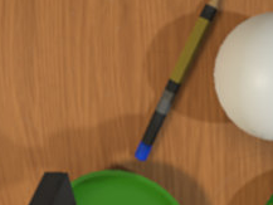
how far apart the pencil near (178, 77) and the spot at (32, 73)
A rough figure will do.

10 centimeters

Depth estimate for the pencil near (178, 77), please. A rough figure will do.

19 centimeters

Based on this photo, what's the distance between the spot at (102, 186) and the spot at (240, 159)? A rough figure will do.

9 centimeters

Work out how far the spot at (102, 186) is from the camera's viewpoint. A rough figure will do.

21 centimeters

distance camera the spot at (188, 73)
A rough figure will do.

20 centimeters

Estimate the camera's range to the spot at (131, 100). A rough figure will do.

21 centimeters

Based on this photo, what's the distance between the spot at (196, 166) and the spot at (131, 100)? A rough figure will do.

6 centimeters

